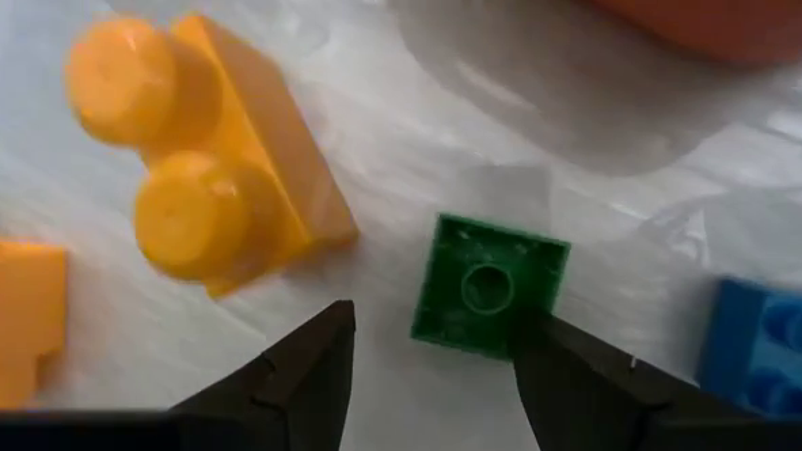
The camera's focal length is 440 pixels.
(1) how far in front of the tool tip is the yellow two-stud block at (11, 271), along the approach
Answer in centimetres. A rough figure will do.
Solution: ~4 cm.
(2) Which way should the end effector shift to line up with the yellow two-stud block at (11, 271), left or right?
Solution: Left.
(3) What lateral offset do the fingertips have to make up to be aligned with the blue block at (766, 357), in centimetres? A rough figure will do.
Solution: Right by 8 cm.
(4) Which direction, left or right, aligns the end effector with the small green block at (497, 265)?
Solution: Right.
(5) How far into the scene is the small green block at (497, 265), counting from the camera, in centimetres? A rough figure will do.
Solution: ~11 cm.
